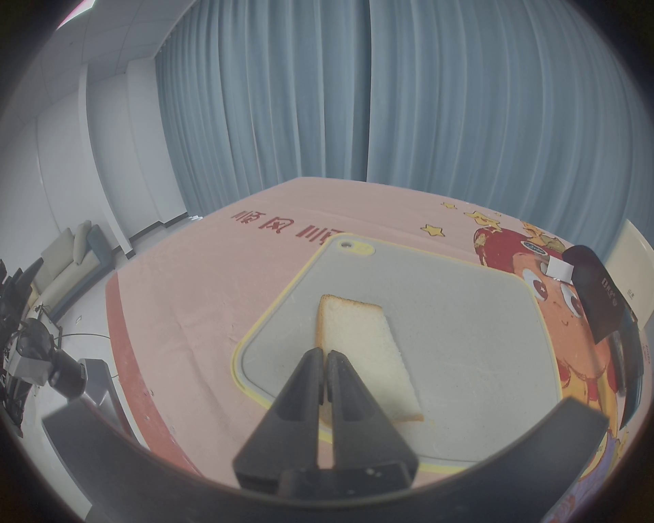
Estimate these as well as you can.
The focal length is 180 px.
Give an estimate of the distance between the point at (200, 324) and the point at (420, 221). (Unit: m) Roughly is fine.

0.32 metres.

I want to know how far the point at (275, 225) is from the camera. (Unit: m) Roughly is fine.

0.27 metres.

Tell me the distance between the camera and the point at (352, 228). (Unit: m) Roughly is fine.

0.25 metres.

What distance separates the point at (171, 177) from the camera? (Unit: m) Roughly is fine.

2.01 metres.

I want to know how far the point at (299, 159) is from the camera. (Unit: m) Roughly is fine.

1.04 metres.

